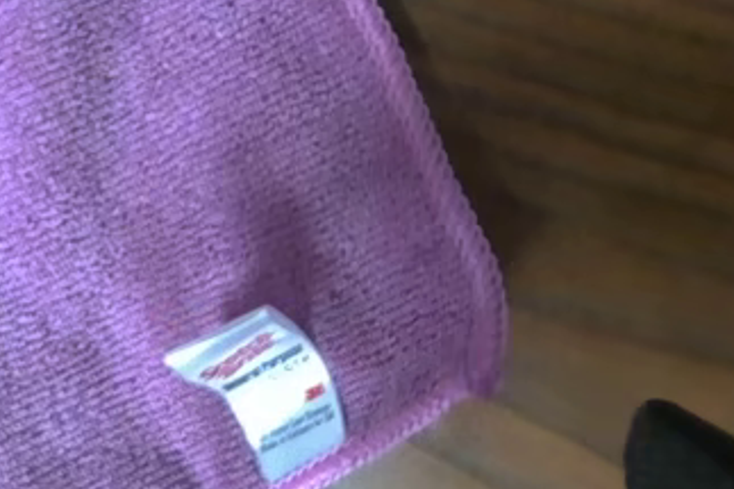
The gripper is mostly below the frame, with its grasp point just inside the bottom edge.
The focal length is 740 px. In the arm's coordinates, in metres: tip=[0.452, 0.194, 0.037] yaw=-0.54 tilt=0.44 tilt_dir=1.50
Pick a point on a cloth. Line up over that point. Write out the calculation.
Cloth: at (1, 121)
Spot straight below the gripper: (334, 380)
Error right in the image ≈ -0.064 m
Error up in the image ≈ 0.047 m
Image right, in the arm's axes = (cos(yaw), sin(yaw)) = (cos(-0.54), sin(-0.54)) = (0.858, -0.514)
Image up, in the arm's axes = (-sin(yaw), cos(yaw)) = (0.514, 0.858)
Move = error right × image right + error up × image up = -0.064 × (0.858, -0.514) + 0.047 × (0.514, 0.858) = (-0.031, 0.073) m
Target = tip + move = (0.452, 0.194) + (-0.031, 0.073) = (0.421, 0.267) m
Length of the move = √((-0.031)² + 0.073²) = 0.079 m
Lined up already (within 0.02 m)? 0.079 ≥ 0.02, so no
